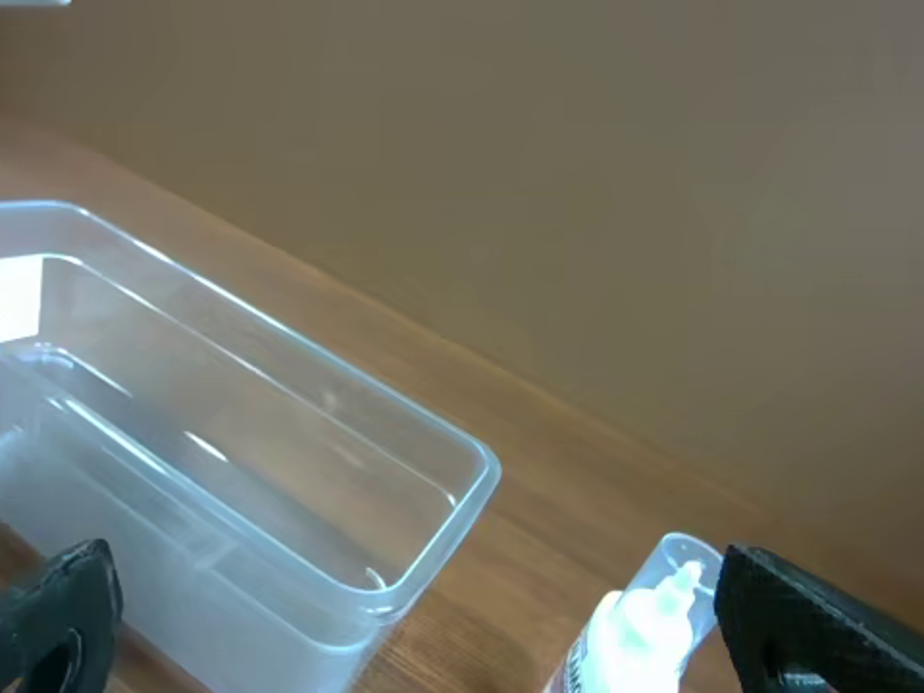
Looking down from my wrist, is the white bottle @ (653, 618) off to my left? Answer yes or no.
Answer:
No.
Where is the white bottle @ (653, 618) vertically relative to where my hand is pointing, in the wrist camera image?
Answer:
10.9 centimeters down.
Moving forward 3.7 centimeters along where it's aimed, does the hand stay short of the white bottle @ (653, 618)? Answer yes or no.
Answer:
Yes.
